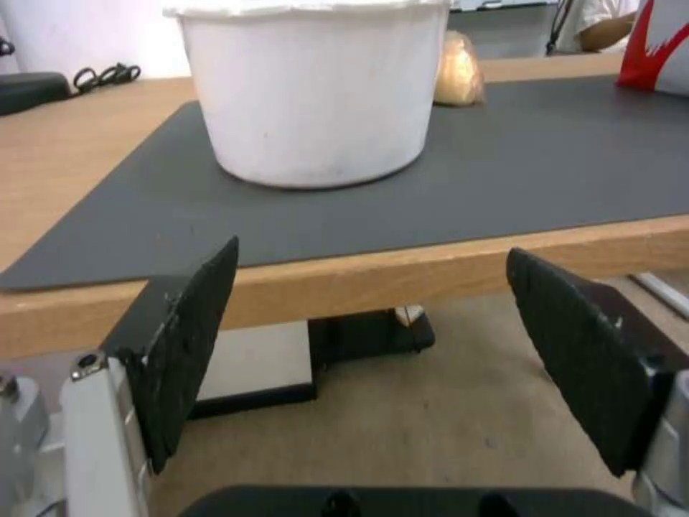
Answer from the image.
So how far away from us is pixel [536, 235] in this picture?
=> Close to 21.8 centimeters.
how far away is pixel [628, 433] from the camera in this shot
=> 7.6 centimeters or so.
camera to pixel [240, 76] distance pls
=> It's roughly 22.0 centimeters from the lens.
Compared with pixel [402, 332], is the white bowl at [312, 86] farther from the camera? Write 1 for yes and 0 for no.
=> 0
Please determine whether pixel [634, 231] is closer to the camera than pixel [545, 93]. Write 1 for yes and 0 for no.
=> 1
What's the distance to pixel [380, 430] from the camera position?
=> Estimated at 103.9 centimeters.
